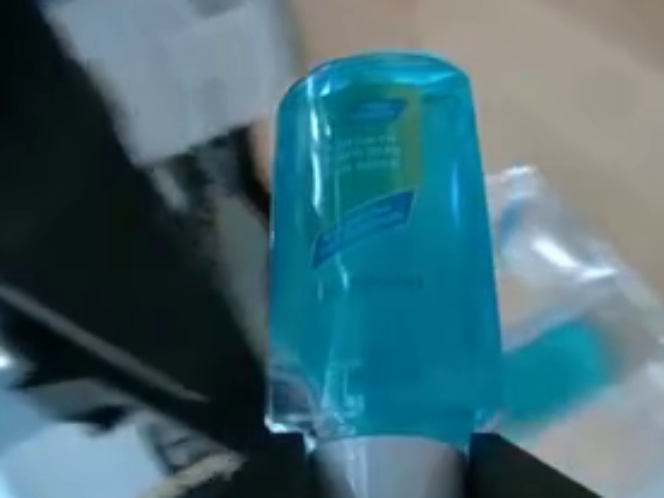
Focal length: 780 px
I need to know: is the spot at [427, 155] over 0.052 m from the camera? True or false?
True
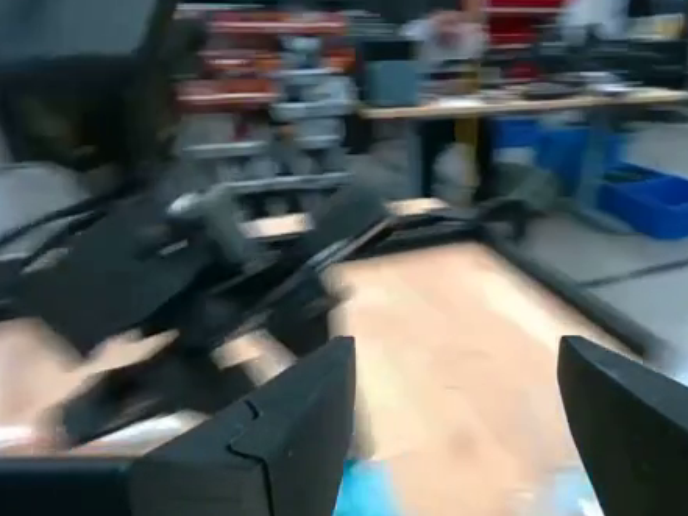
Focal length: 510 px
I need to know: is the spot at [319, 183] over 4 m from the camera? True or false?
False
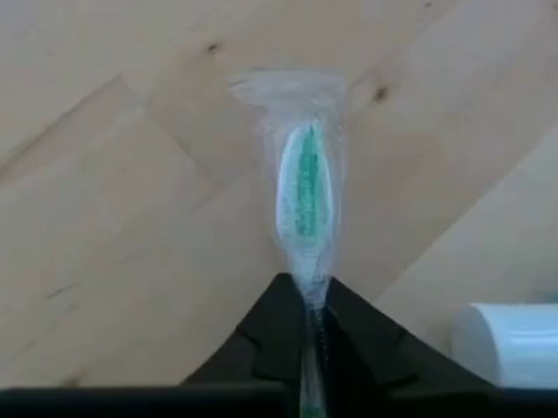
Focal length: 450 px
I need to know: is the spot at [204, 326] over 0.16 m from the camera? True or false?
False
